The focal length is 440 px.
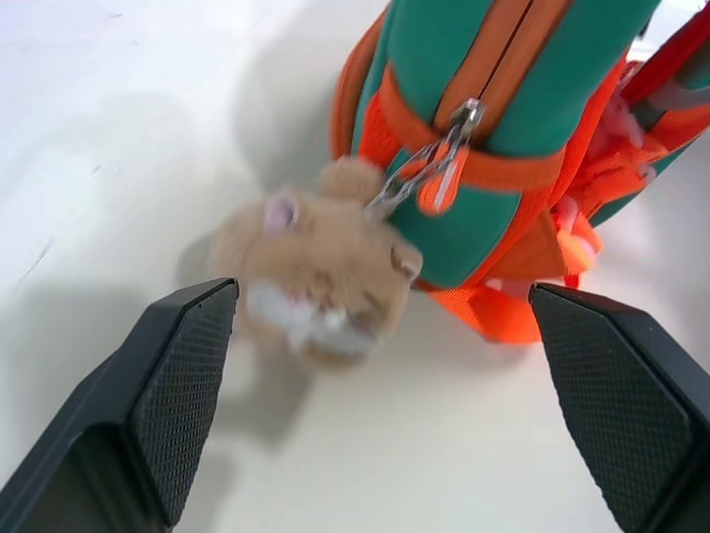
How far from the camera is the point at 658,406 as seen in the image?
63mm

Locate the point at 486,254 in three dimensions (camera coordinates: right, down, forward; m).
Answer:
(0.048, -0.005, 0.161)

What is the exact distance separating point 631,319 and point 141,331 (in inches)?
3.31

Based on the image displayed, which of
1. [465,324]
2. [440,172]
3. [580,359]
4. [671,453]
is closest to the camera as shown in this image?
[671,453]

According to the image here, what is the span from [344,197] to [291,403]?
0.094 metres

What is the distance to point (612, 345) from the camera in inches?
2.92

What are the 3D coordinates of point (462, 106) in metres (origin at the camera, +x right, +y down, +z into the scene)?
(0.029, -0.045, 0.120)

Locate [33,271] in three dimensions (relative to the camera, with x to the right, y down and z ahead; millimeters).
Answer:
(-153, 2, 206)

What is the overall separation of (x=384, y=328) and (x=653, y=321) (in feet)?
0.252

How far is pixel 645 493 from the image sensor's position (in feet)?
0.215

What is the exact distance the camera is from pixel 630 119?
0.170 meters

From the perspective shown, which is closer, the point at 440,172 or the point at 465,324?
the point at 440,172

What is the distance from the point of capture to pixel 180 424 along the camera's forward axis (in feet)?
0.236

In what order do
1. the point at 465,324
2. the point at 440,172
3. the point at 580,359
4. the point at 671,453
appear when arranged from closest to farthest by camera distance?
the point at 671,453 < the point at 580,359 < the point at 440,172 < the point at 465,324

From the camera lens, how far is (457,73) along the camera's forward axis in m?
0.116

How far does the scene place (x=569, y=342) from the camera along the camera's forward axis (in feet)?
0.292

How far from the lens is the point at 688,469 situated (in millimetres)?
60

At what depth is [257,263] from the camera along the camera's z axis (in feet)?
0.451

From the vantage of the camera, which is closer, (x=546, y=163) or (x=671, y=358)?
(x=671, y=358)

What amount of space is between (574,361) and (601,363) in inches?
0.40

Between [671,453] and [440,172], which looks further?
[440,172]

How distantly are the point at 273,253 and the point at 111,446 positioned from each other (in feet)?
0.275

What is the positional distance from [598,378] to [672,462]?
19mm
